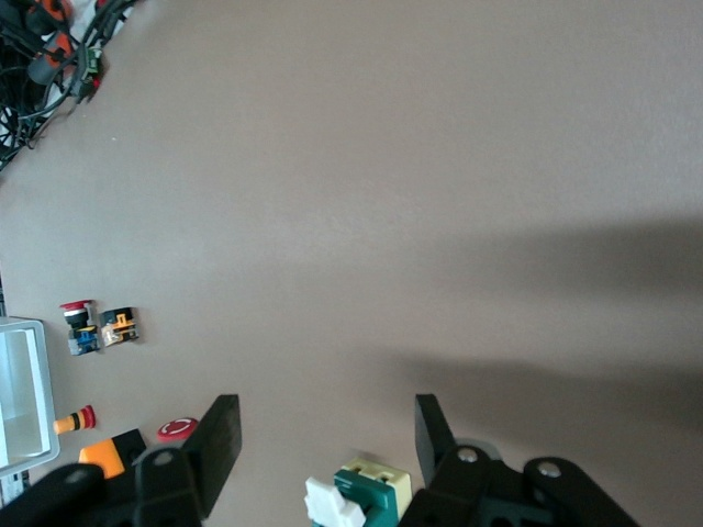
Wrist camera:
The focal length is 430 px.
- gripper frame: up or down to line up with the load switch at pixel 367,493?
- Down.
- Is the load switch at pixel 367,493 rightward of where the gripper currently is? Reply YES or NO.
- YES.
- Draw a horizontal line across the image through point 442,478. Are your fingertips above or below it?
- Above.
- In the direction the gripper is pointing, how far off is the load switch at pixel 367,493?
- 74 millimeters.
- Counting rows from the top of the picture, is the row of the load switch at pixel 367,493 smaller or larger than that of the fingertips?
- Larger.
